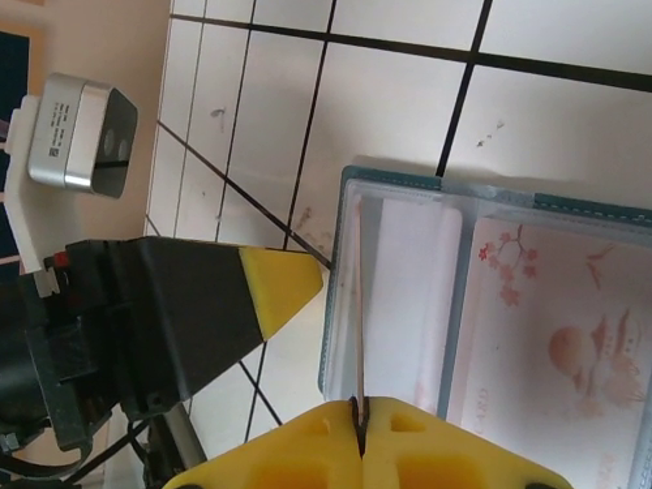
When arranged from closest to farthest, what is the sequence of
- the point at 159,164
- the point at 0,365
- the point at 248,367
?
the point at 0,365
the point at 248,367
the point at 159,164

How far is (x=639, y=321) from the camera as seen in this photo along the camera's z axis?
12.1 centimetres

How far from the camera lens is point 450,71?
177 mm

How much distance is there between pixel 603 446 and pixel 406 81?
0.459 ft

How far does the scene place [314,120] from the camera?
0.257m

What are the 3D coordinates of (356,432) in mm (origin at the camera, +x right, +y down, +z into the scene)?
(5, 28, 77)

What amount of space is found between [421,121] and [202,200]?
246 mm

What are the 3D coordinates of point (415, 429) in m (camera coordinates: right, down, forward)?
(0.014, 0.028, 0.077)

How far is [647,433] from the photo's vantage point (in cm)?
11.9

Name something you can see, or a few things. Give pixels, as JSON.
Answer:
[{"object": "red credit card", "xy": [359, 313]}]

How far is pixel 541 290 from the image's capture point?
144 mm

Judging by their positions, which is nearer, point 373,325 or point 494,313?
point 494,313

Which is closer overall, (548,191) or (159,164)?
(548,191)

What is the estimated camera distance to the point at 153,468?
0.472m

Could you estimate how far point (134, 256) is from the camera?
184 millimetres

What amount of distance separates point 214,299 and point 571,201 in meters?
0.123

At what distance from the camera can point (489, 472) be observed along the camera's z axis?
64 mm

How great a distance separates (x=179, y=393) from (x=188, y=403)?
259 mm
